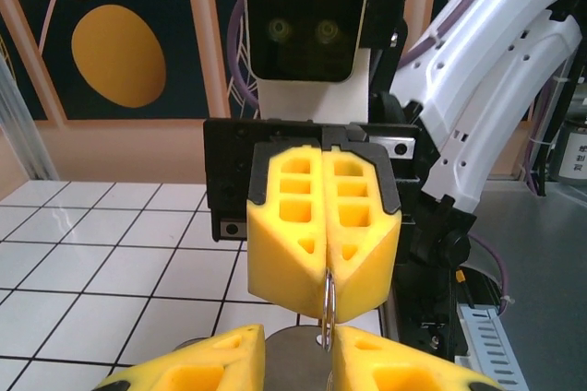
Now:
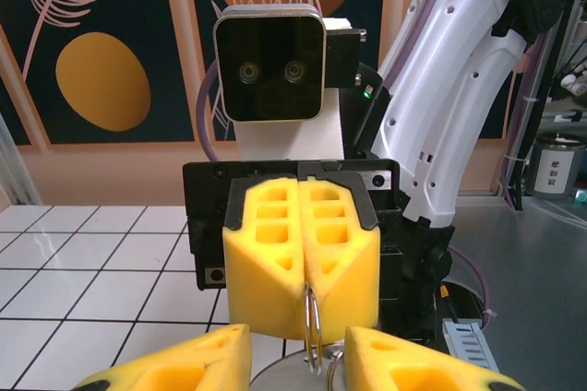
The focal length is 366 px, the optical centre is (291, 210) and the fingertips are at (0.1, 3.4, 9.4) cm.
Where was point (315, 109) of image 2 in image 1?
[345, 73]
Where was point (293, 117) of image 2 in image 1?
[320, 79]
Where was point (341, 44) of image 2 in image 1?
[380, 3]
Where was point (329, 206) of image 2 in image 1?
[353, 182]
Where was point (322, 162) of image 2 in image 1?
[347, 130]
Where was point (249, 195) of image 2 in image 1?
[273, 164]
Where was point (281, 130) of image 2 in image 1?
[306, 92]
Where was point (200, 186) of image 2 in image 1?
[220, 144]
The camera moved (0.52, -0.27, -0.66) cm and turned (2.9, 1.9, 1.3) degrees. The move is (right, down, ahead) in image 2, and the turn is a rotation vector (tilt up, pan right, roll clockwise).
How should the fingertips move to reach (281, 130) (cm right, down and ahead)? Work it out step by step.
Same point in image 1: (306, 92)
Lens distortion: too large to triangulate
Depth ≈ 16.9 cm
Right of the camera = (x − centre x) × depth / focal length = (281 − 291) × 16.9 / 366 = -0.5 cm
Down from the camera = (y − centre y) × depth / focal length = (130 − 210) × 16.9 / 366 = -3.7 cm
Offset = (right, down, depth) − fingertips = (-0.5, -3.7, 16.9) − (0.1, 3.4, 9.4) = (-0.6, -7.1, 7.5) cm
Is that point where the fingertips would close? no
